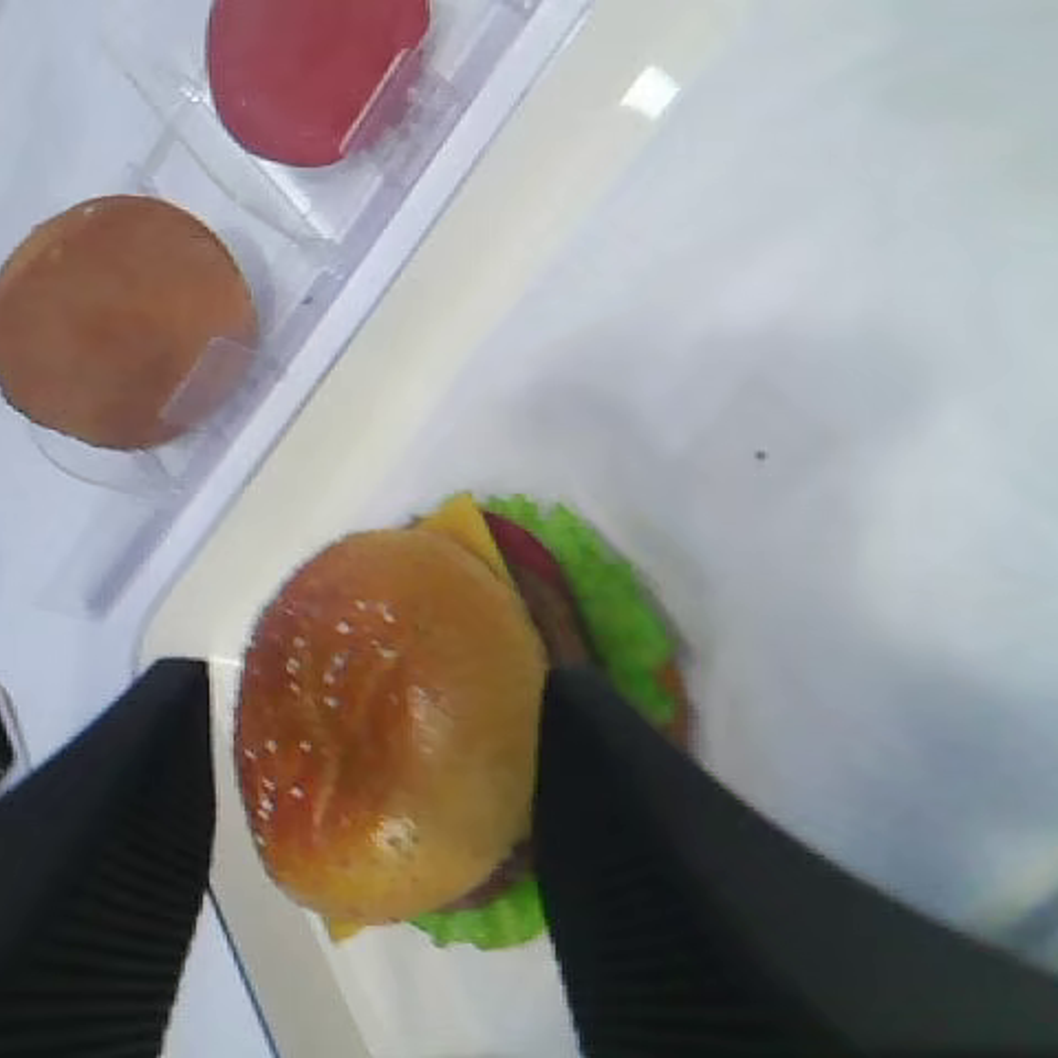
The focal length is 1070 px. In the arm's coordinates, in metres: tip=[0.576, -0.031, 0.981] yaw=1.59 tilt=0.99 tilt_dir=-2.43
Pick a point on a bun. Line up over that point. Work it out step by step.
Bun: pixel (395, 660)
Spot straight below the gripper: (903, 787)
Offset right in the picture ~ -0.075 m
Offset up in the picture ~ 0.024 m
Picture right, in the arm's axes = (cos(yaw), sin(yaw)) = (cos(1.59), sin(1.59)) = (-0.019, 1.000)
Picture up, in the arm's axes = (-sin(yaw), cos(yaw)) = (-1.000, -0.019)
Move = offset right * picture right + offset up * picture up = -0.075 * (-0.019, 1.000) + 0.024 * (-1.000, -0.019) = (-0.023, -0.075) m
Goal = tip + move = (0.576, -0.031) + (-0.023, -0.075) = (0.553, -0.106) m
Distance to move = sqrt((-0.023)**2 + (-0.075)**2) = 0.078 m
Lined up before moving (within 0.02 m)? 0.078 >= 0.02, so no
